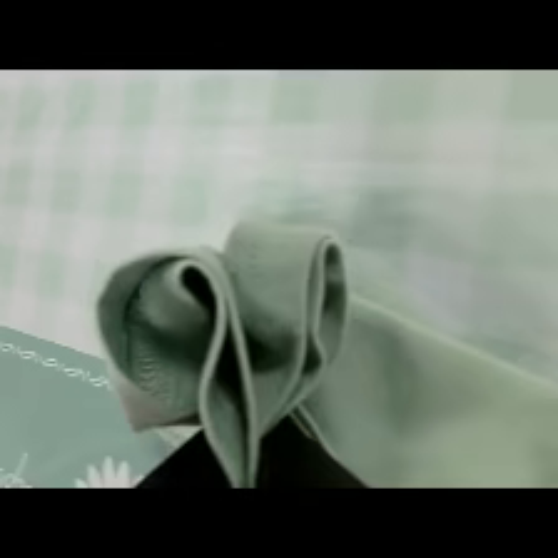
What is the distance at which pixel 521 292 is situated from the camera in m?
0.293

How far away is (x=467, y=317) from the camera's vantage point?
310 millimetres

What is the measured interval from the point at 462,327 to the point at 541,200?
0.075 metres

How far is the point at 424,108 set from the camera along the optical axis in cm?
33.8

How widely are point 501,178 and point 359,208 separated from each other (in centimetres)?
8.3

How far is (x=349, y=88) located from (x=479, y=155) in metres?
0.102

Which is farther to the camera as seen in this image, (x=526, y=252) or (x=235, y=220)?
(x=235, y=220)

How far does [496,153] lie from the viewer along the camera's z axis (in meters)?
0.307

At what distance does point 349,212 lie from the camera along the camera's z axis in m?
0.359

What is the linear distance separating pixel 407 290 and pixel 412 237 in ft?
0.101

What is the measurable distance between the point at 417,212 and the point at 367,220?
0.104 feet

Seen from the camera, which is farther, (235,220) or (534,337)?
(235,220)

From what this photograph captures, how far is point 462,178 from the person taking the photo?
317 millimetres

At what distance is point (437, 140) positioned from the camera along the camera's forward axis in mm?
330

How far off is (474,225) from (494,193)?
19mm

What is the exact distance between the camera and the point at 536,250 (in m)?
0.289

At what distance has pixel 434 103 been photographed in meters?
0.334

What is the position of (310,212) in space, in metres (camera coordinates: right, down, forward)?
(0.045, -0.064, 0.378)

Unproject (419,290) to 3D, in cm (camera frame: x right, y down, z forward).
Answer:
(10.1, -1.1, 32.6)

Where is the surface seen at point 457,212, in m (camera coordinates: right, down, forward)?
(0.119, -0.054, 0.317)
